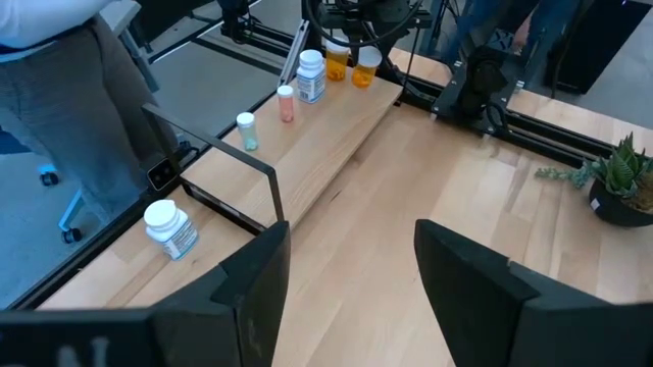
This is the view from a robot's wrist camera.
depth reading for the white bottle at pixel column 170, row 229:
42 cm
L/R of the white bottle at pixel column 170, row 229 w.r.t. gripper:
left
